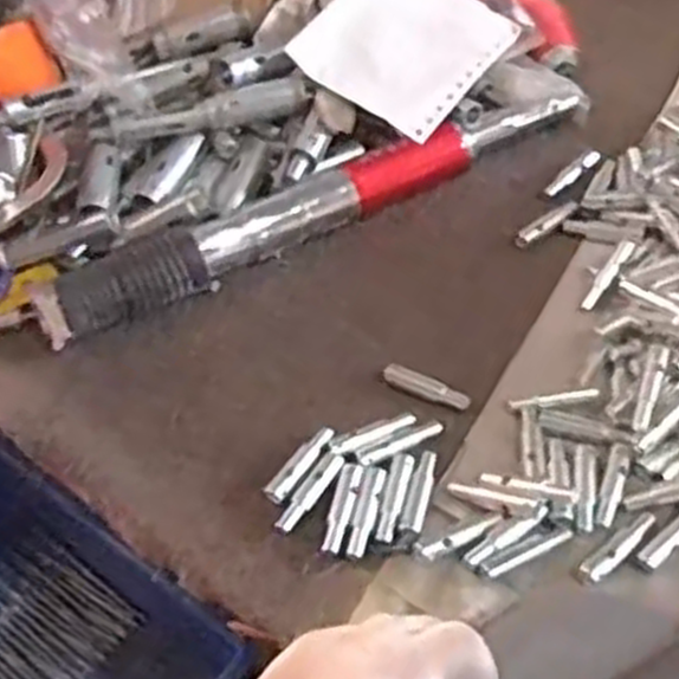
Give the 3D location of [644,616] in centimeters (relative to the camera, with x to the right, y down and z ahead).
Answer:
(14.6, 13.2, 44.7)

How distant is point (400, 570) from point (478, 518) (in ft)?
0.160

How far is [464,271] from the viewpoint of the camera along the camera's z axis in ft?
2.001

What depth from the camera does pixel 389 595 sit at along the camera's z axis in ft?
1.526

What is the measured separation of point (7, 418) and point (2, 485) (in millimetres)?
230

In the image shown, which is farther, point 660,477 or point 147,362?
point 147,362

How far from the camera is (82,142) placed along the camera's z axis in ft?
2.073

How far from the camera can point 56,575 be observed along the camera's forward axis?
0.786 metres

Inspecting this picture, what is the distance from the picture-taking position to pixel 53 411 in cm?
54.9

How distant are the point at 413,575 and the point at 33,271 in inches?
12.55

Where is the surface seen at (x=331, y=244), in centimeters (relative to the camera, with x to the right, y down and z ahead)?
(-0.5, -6.3, 61.7)

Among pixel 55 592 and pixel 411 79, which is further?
pixel 55 592

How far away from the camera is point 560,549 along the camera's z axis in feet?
1.554

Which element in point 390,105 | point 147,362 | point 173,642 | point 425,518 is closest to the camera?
point 425,518

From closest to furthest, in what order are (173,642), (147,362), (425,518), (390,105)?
(425,518) → (147,362) → (390,105) → (173,642)

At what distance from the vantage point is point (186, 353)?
22.55 inches

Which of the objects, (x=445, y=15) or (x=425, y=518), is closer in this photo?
(x=425, y=518)

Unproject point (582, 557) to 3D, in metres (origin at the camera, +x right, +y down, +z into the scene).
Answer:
(0.122, 0.109, 0.469)

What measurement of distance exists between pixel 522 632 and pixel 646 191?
307 millimetres

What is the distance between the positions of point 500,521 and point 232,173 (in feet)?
1.010

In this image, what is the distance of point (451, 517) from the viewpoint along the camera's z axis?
0.487 m

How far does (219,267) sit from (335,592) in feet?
0.748

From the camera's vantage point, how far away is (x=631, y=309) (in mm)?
553
